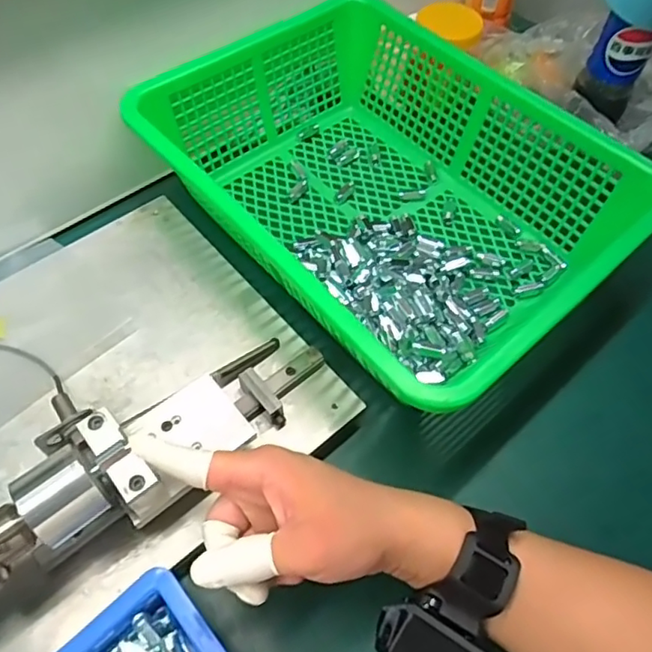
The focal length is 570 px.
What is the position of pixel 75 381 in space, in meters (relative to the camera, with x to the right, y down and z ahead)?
(-0.194, 0.042, 0.446)

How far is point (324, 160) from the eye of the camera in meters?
0.625

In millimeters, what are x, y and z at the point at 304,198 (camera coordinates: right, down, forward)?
(-22, -133, 594)

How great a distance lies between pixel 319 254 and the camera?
522 millimetres

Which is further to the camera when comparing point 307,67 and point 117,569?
point 307,67

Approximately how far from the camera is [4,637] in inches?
14.06

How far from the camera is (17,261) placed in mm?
520

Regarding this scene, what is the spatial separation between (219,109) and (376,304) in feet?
0.857

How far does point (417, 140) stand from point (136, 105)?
0.986ft

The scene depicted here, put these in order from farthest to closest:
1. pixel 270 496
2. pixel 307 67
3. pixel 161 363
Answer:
pixel 307 67 → pixel 161 363 → pixel 270 496

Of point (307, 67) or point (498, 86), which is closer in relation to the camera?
point (498, 86)

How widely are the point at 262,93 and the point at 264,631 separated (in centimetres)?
48.8

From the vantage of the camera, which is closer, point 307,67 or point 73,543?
point 73,543

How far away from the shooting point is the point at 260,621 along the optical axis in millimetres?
392

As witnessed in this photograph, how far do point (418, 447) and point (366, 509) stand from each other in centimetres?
16.7

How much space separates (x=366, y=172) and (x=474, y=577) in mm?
426

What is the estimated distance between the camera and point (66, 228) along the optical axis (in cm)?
54.9

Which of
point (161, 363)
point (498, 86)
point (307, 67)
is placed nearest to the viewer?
point (161, 363)

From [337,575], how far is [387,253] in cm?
29.8

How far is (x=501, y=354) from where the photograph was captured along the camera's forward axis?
0.371m

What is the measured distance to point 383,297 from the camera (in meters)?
0.485

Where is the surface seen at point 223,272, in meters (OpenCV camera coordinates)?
(-0.091, -0.048, 0.511)

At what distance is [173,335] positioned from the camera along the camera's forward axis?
470 millimetres
